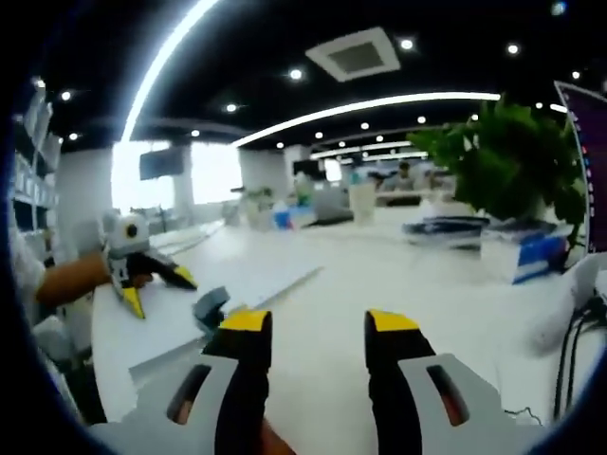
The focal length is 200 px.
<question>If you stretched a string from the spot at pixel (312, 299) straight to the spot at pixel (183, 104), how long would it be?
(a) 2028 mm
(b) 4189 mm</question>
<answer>b</answer>
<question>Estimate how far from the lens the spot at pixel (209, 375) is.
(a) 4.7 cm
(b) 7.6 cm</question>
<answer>a</answer>
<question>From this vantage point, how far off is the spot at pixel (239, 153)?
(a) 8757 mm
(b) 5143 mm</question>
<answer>b</answer>
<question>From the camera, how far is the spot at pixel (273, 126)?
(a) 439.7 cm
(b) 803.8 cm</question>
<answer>a</answer>
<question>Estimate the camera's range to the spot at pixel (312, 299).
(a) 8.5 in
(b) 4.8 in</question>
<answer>a</answer>
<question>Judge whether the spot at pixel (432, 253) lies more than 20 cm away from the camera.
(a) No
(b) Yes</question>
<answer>b</answer>
